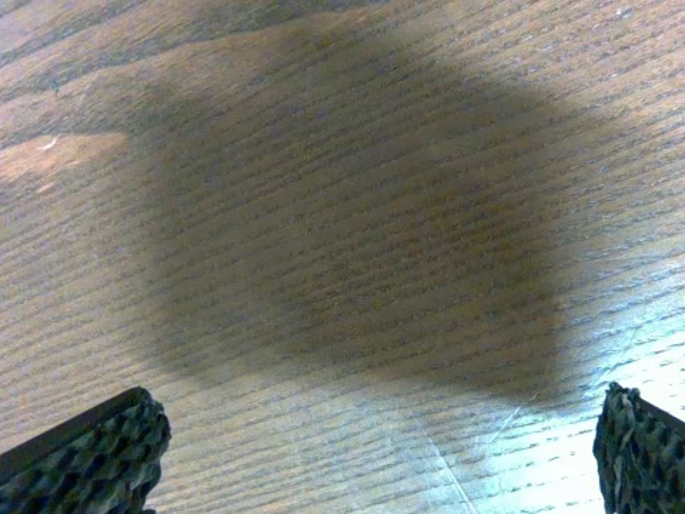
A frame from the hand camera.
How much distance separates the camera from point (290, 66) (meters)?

0.123

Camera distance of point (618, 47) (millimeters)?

103

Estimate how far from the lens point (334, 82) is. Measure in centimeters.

12.1

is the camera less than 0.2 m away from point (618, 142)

Yes.

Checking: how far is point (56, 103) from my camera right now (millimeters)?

142

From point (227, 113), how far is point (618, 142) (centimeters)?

10.1

